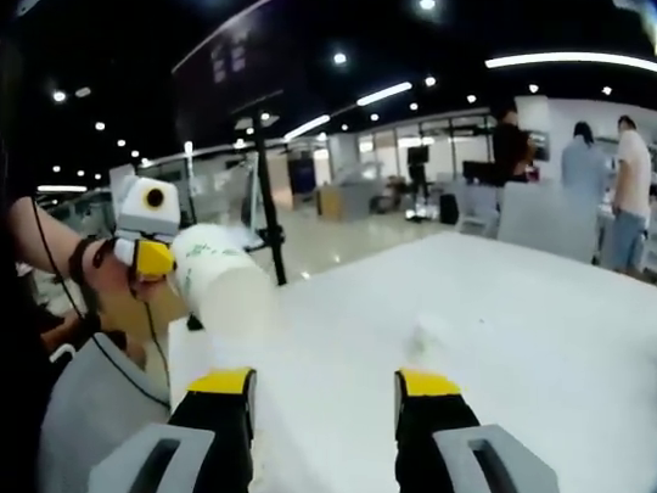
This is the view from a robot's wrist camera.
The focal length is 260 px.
Prompt: Give me the depth of point 197,286. In centimeters, please. Leave out the unit.
Response: 13.9

Prompt: Compute the depth of point 257,124 in camera coordinates. In centimeters, please. Leave out the unit.
Response: 73.2

Prompt: What's the range from the camera to point 215,359 (centimeters)? Leave out the unit.
Response: 44.6

Prompt: Could you estimate how far point 231,171 is from the camera (centimeters)? Leave out the unit.
Response: 626.2

Prompt: What's the z-distance of point 333,77 from the camera (centimeters)? Leave out the unit.
Response: 390.5

